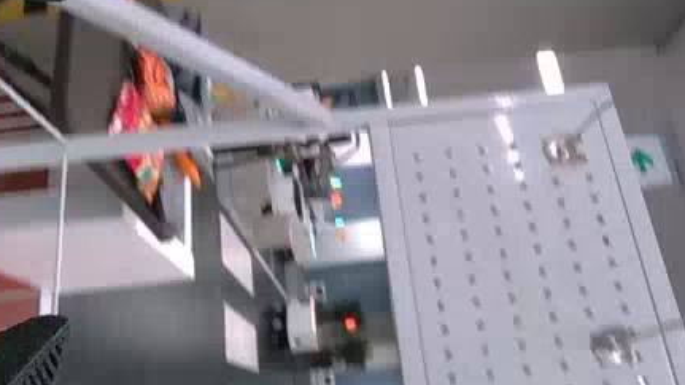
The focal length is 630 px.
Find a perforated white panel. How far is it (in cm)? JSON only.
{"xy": [533, 303], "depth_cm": 43.2}
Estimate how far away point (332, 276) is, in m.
8.176
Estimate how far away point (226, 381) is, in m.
5.343
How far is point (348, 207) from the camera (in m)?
8.217
